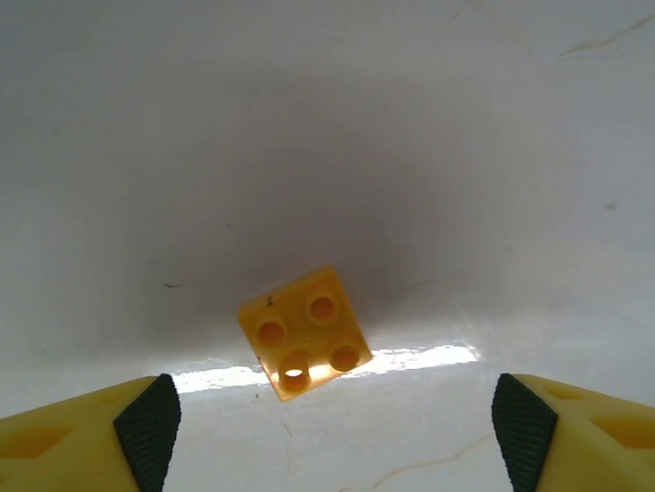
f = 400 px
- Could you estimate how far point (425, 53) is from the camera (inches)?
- Close to 4.7 in.
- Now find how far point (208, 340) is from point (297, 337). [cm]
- ~2.9 cm
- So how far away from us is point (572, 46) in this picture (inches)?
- Maybe 5.0 in.
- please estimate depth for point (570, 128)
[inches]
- Somewhere near 5.1 in.
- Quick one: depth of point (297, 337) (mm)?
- Around 118 mm.
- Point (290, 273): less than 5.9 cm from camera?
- No.
